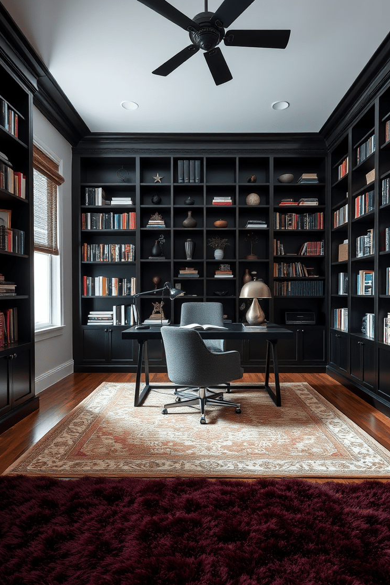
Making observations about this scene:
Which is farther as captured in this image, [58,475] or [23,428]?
[23,428]

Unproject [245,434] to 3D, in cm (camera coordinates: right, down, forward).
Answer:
(36, 101, 291)

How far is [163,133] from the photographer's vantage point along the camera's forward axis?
5560mm

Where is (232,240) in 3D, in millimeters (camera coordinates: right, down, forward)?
(525, -706, 5916)

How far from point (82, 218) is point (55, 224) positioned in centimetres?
68

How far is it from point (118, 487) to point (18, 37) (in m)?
3.32

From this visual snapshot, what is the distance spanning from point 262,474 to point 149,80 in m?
3.62

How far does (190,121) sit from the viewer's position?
5.15m

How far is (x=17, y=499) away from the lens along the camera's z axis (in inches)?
74.7

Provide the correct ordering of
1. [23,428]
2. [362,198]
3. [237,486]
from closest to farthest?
[237,486] < [23,428] < [362,198]

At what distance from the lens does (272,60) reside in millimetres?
3782

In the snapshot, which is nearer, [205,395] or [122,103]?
[205,395]

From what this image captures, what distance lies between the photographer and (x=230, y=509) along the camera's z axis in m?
1.80

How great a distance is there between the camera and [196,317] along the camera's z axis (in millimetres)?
4657

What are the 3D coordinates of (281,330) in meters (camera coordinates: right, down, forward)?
(0.74, 0.33, 3.59)

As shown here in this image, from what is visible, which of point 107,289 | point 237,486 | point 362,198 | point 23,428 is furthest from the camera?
point 107,289

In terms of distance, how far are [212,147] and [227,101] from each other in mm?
1064

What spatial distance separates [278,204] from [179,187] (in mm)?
1347

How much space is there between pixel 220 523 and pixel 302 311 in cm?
421

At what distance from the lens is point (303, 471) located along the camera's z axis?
2258 millimetres

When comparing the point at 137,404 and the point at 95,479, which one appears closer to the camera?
the point at 95,479

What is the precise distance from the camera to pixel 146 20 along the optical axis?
10.6 feet

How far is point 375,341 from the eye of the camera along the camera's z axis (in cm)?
385
